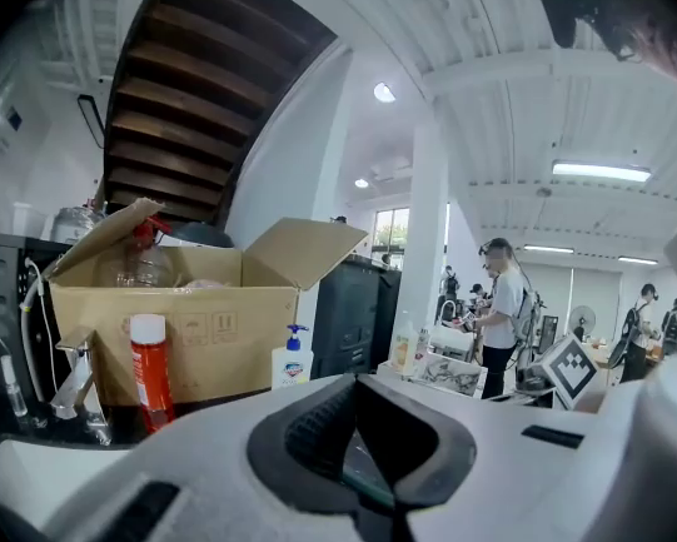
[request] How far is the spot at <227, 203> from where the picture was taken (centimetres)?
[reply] 199.5 cm
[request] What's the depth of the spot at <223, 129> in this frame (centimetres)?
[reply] 124.9 cm
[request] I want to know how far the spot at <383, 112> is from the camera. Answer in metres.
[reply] 1.937 m
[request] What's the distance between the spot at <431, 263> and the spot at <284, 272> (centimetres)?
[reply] 103.9 cm
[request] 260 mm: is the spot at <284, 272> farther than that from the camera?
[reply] yes
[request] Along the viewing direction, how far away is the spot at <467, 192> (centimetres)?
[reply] 244.5 cm
